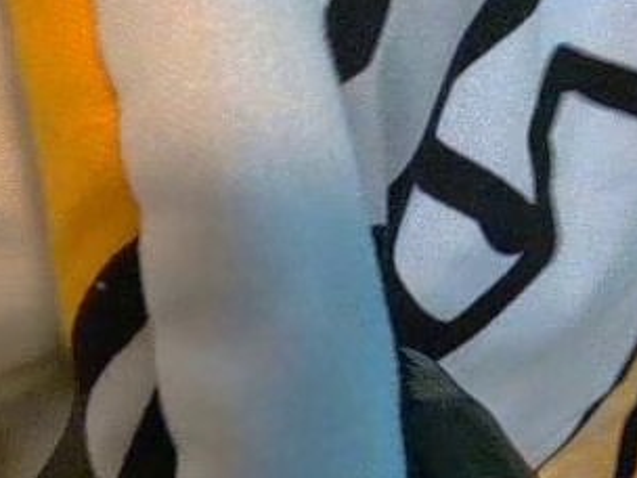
What is the distance between the camera and the point at x=122, y=235? Measure in centimeters. Return JSON. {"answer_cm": 6.3}
I want to know how far the point at x=386, y=30 is from the camera. Measure in centimeters. Return JSON. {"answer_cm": 8.1}
For the log: distance between the point at x=116, y=13 and the blanket at x=252, y=420? Measure in centimeters. Return JSON. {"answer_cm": 3.0}
What is the distance between the camera and the blanket at x=252, y=420? Measure in centimeters. Return JSON. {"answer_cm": 5.6}
nearer the camera? the point at x=554, y=319 or the point at x=116, y=13
Return JSON. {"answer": "point at x=116, y=13"}
